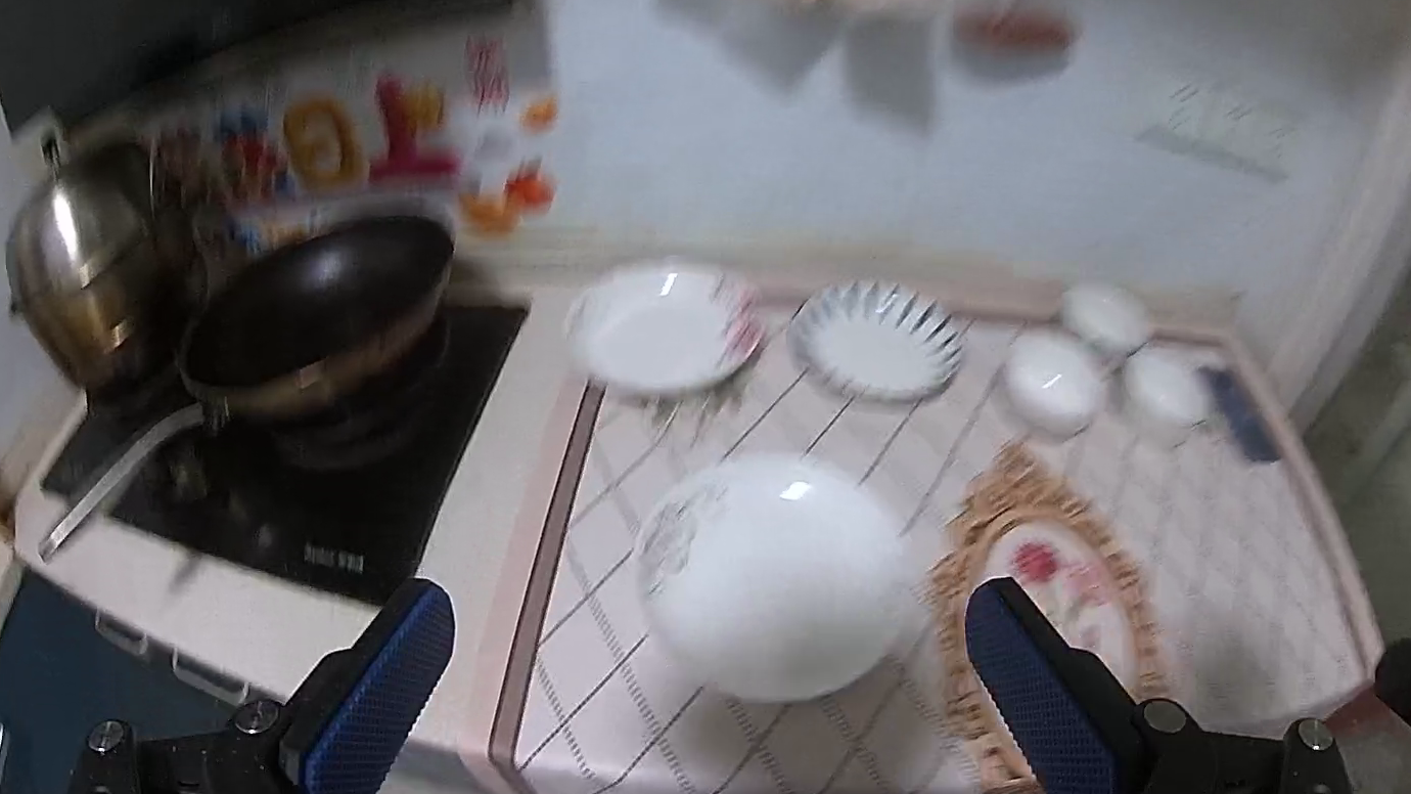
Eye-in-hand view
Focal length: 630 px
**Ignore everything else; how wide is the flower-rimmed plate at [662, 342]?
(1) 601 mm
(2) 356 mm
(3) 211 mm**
3

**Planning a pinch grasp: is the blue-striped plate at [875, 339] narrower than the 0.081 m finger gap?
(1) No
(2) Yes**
1

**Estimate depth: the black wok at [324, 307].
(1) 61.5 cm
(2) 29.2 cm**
1

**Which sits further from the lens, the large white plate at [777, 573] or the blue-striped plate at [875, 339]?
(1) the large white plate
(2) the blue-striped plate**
2

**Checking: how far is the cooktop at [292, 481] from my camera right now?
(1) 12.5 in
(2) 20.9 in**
2

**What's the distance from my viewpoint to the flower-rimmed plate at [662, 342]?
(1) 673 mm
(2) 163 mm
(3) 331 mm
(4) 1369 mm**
1

